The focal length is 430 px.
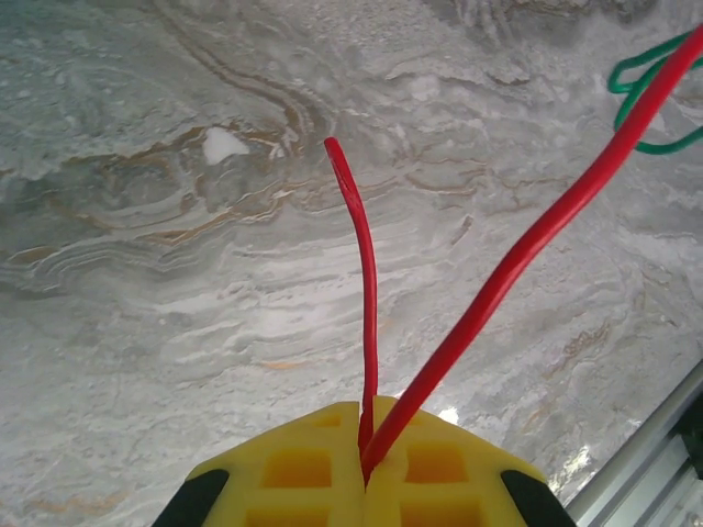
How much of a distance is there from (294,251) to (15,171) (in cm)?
12.3

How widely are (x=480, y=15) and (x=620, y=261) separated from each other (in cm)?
20.9

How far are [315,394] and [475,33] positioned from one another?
25.5 cm

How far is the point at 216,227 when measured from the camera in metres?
0.208

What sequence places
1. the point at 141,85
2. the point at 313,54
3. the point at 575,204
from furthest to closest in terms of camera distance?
1. the point at 313,54
2. the point at 141,85
3. the point at 575,204

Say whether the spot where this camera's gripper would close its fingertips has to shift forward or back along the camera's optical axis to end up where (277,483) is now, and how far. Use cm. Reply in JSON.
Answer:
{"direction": "back", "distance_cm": 2.7}

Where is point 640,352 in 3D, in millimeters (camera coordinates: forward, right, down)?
(328, 219, 68)

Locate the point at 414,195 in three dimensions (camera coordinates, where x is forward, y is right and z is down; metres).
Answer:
(0.257, 0.034, -0.041)

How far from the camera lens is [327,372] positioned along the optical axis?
8.79 inches

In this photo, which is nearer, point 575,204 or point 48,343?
point 575,204

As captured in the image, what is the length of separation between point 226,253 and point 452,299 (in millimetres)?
134

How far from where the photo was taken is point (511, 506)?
0.180 feet

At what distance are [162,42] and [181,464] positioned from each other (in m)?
0.198

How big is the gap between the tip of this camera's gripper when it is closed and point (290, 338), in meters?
0.129

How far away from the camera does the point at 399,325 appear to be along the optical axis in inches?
9.58

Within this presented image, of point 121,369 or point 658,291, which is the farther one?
point 658,291

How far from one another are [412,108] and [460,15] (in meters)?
0.084

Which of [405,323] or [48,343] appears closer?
[48,343]

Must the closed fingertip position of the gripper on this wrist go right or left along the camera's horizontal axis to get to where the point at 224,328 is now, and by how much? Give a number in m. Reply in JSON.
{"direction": "left", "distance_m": 0.064}

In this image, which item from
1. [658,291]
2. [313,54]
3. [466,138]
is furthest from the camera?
[658,291]

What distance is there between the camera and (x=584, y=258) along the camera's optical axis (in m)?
0.313

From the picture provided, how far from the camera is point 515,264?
2.55 inches

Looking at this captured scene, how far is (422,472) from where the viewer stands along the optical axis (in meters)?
0.072

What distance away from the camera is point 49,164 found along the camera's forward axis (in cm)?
18.2

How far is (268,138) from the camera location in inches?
8.78

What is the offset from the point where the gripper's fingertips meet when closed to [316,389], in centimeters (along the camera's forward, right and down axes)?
(12.7, -2.2, 2.9)

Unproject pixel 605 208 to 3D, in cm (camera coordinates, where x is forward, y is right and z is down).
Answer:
(32.8, 19.1, -4.3)
